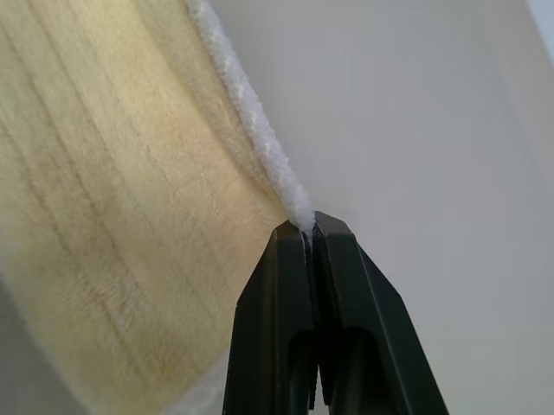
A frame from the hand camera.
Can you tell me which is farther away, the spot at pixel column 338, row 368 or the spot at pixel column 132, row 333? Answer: The spot at pixel column 132, row 333.
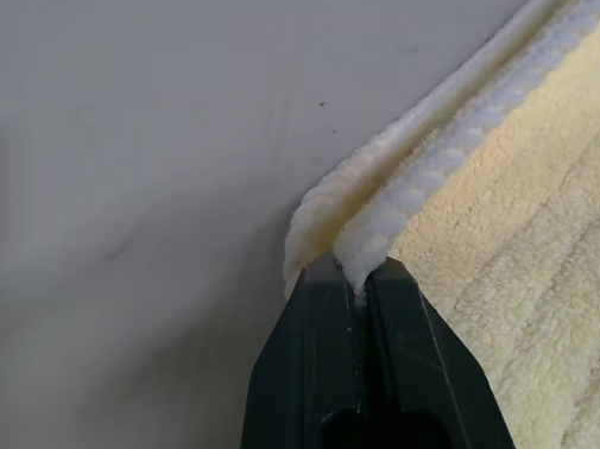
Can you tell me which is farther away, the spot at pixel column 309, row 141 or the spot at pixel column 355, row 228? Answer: The spot at pixel column 309, row 141.
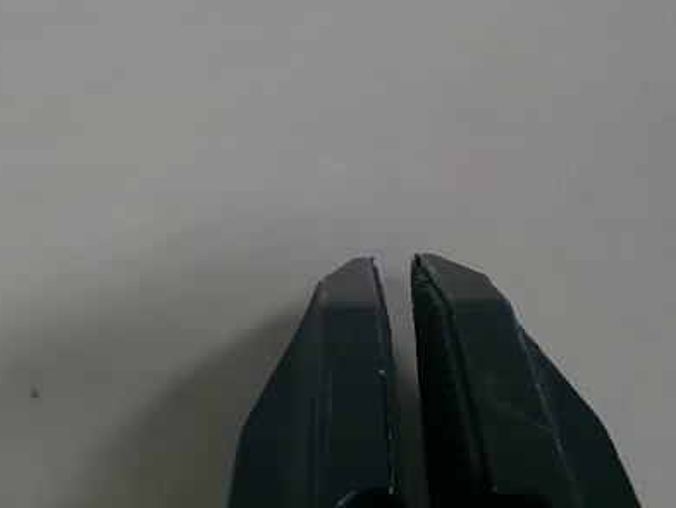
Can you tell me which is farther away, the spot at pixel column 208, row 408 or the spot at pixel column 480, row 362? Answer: The spot at pixel column 208, row 408.
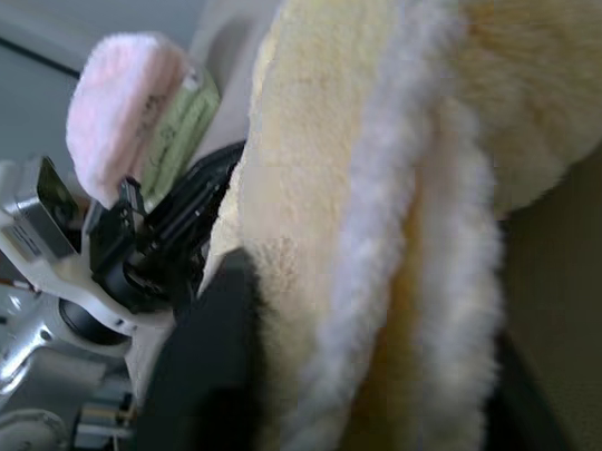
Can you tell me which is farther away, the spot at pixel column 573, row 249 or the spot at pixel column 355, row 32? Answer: The spot at pixel column 573, row 249.
